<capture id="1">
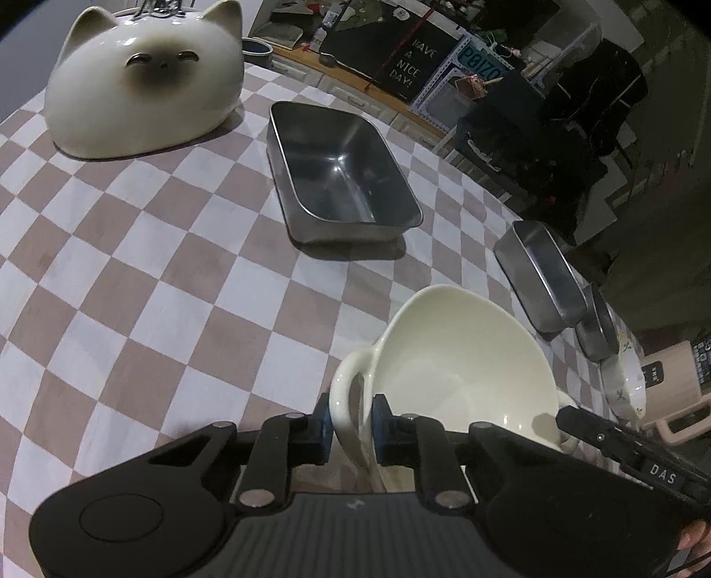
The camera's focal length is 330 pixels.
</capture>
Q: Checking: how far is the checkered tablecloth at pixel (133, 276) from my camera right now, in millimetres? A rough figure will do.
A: Roughly 166 mm.
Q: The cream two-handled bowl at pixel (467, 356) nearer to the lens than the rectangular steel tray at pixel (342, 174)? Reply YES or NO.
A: YES
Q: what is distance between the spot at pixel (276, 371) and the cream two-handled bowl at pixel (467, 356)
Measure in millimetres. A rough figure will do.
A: approx 122 mm
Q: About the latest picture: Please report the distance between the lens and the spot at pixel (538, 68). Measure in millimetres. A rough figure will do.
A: Estimated at 1146 mm.
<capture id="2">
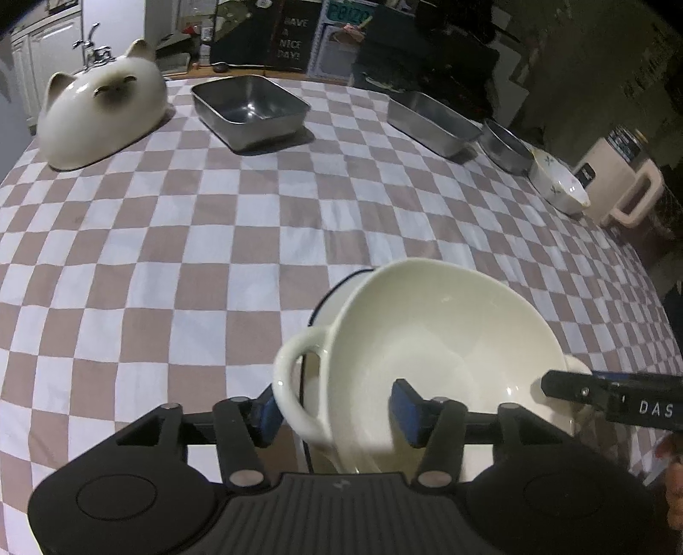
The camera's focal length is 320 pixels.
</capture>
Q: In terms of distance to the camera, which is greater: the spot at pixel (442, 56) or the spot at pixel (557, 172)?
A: My answer is the spot at pixel (442, 56).
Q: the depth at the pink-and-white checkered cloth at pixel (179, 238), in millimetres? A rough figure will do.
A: Roughly 231 mm from the viewpoint.
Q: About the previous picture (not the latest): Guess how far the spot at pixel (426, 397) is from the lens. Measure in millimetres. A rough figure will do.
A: That's 196 mm.
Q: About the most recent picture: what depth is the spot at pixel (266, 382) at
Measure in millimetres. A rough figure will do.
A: Somewhere near 197 mm.
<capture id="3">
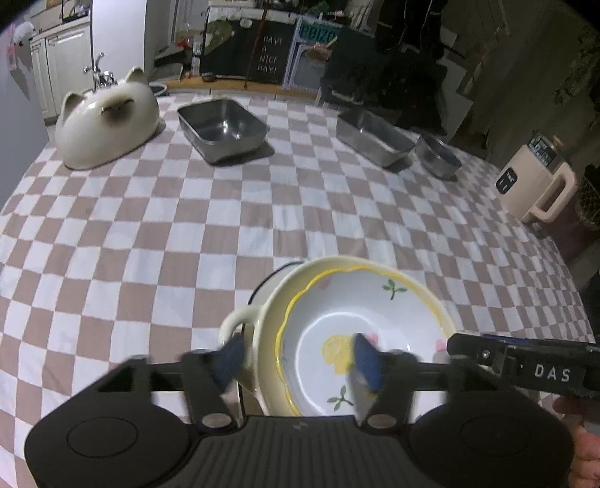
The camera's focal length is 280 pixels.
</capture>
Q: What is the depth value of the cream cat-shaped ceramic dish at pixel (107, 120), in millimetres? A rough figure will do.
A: That's 271 mm.
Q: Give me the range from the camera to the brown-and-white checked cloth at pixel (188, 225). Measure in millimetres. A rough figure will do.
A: It's roughly 293 mm from the lens.
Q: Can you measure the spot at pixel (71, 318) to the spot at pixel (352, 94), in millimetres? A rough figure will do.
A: I get 1783 mm.
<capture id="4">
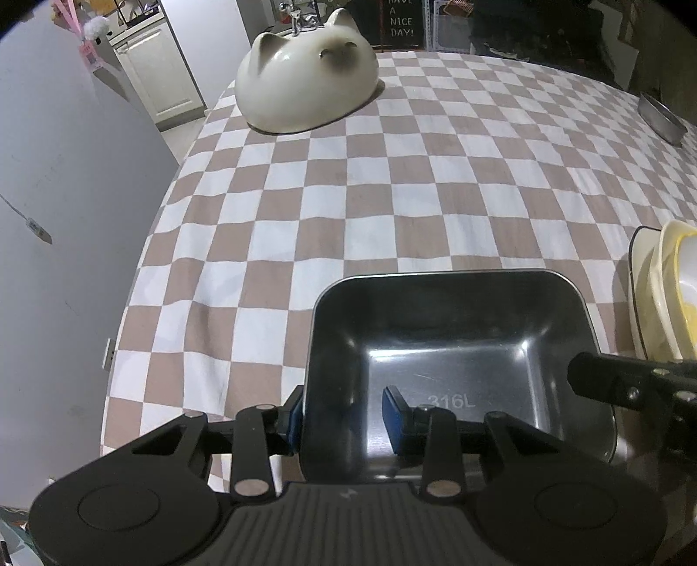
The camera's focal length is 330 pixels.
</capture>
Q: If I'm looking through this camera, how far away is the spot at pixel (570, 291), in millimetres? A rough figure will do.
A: Looks like 137 mm.
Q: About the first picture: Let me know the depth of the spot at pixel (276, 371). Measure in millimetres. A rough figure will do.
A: Depth: 189 mm.
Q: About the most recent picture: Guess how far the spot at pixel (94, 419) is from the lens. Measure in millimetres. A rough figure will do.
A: I'd estimate 586 mm.
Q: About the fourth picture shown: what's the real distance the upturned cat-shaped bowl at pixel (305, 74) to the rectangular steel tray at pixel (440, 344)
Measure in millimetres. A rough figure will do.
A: Somewhere around 285 mm.
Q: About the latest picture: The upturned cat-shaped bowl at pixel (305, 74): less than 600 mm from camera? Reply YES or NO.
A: YES
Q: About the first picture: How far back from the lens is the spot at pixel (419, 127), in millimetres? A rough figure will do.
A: Roughly 1647 mm from the viewpoint.
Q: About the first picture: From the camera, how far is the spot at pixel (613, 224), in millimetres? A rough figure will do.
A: Its depth is about 1943 mm.
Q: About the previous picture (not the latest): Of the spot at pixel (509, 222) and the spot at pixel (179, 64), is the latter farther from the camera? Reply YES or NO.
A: YES
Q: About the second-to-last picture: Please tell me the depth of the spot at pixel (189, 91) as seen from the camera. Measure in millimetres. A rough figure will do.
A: About 1596 mm from the camera.
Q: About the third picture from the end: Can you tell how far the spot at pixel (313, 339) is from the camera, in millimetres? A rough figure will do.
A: That's 148 mm.
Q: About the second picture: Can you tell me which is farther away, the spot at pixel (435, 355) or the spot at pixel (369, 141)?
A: The spot at pixel (369, 141) sits farther back.
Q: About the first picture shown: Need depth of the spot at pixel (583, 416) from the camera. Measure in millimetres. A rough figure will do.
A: The spot at pixel (583, 416) sits about 190 mm away.
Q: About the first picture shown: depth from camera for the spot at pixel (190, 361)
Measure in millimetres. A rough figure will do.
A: The spot at pixel (190, 361) sits about 167 mm away.
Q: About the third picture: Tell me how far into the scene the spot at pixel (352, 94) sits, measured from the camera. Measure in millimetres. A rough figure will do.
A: Maybe 1443 mm.
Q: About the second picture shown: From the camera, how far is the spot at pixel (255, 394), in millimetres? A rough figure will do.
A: The depth is 191 mm.
